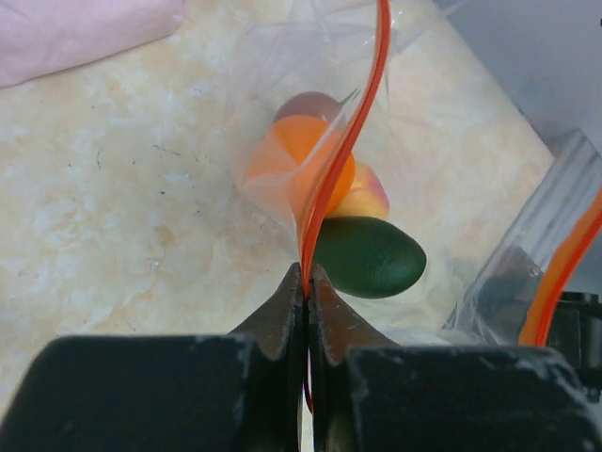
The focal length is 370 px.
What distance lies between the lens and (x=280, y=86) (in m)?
0.374

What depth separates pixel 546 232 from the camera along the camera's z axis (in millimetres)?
476

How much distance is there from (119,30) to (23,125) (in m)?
0.110

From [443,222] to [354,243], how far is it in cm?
21.5

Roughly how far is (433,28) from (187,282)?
414 mm

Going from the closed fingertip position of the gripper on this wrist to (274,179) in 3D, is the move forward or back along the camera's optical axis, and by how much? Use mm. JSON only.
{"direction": "forward", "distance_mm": 108}

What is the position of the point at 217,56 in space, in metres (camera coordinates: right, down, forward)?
(-0.086, -0.165, 0.355)

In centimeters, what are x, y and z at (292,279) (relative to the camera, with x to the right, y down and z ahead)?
(-0.5, 1.8, 12.6)

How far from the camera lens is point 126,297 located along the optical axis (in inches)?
12.06

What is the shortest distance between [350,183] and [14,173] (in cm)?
26.6

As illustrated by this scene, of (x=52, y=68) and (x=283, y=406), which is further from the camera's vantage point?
(x=52, y=68)

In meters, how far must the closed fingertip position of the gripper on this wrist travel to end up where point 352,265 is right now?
0.103

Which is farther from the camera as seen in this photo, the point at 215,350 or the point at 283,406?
the point at 283,406

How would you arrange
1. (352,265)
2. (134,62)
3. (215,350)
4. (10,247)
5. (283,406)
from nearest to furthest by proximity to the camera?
1. (215,350)
2. (283,406)
3. (352,265)
4. (10,247)
5. (134,62)

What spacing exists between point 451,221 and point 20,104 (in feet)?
1.424

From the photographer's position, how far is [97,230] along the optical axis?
0.305m

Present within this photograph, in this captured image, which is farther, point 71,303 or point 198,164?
point 198,164

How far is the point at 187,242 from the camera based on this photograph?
0.328 metres

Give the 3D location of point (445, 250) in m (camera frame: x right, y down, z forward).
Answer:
(0.160, 0.027, 0.420)

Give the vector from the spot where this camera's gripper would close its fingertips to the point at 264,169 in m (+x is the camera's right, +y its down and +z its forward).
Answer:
(-0.030, -0.060, 0.115)

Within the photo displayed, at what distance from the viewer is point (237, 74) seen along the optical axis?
1.182 feet

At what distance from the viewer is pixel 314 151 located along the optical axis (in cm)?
23.6

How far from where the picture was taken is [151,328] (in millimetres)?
310

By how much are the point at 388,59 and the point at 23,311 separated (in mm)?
431

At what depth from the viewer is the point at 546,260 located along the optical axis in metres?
0.469

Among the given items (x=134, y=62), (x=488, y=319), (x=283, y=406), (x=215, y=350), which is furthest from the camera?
(x=488, y=319)

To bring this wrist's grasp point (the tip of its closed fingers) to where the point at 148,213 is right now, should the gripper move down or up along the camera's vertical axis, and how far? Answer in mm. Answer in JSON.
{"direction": "up", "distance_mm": 31}
